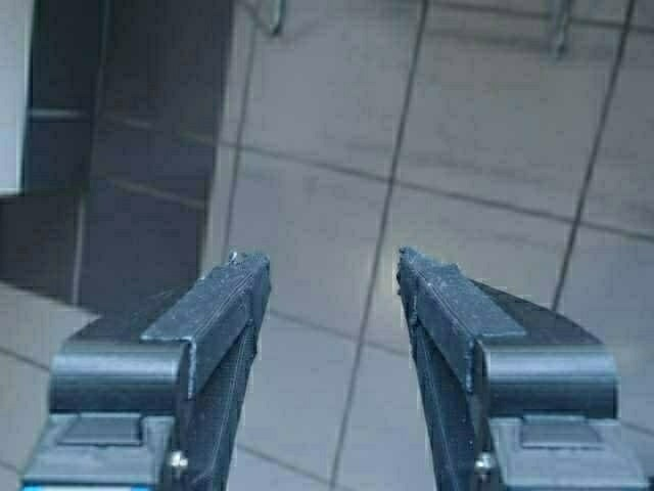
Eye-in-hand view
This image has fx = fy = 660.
<question>Distance of the surface at (x=292, y=54) relative to the surface at (x=540, y=292)? Measure in cm.</question>
<answer>57.9</answer>
<question>Checking: how far is the surface at (x=540, y=292) from my camera right now? Measure in cm.</question>
<answer>107.5</answer>
<question>What depth does the camera see the surface at (x=292, y=54) at? Measure in cm.</question>
<answer>113.1</answer>
